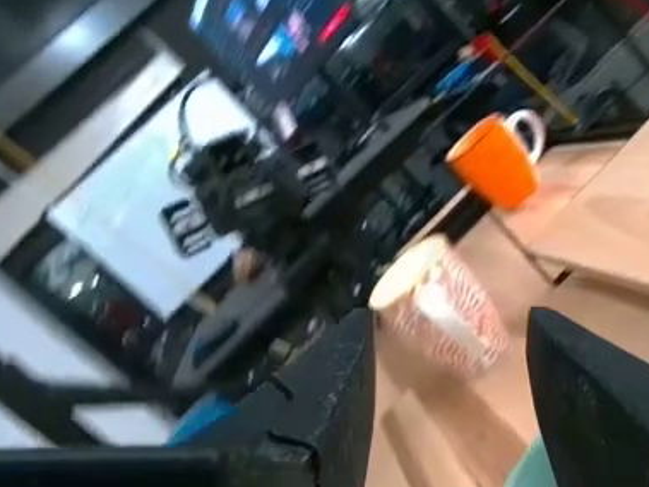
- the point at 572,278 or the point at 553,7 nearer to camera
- The point at 572,278
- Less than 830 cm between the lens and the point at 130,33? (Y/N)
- Y
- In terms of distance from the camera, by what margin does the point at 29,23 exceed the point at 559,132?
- 270 cm
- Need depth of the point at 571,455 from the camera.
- 8 cm
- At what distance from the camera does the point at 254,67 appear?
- 152 cm
